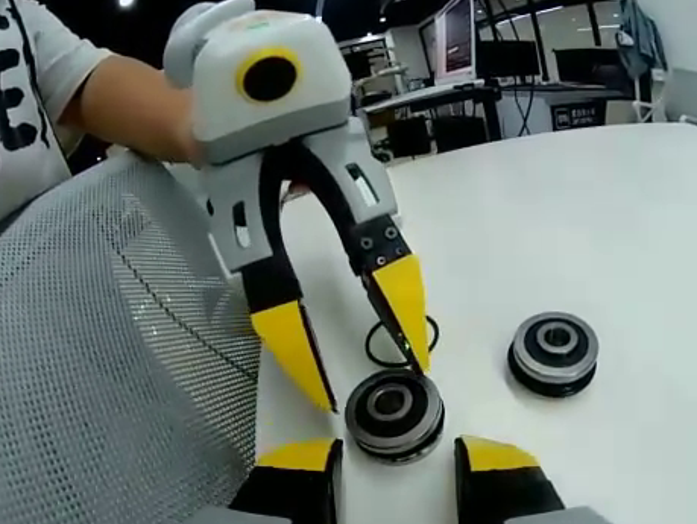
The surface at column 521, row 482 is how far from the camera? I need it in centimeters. The surface at column 521, row 482 sits about 5.7 centimeters away.
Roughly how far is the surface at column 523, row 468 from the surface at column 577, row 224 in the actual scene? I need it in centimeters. Roughly 23.9 centimeters.
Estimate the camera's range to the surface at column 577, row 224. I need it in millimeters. Roughly 225 millimeters from the viewpoint.
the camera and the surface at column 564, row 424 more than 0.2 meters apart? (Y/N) N
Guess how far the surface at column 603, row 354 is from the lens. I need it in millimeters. Estimated at 119 millimeters.
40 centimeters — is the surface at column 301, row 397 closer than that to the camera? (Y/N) Y
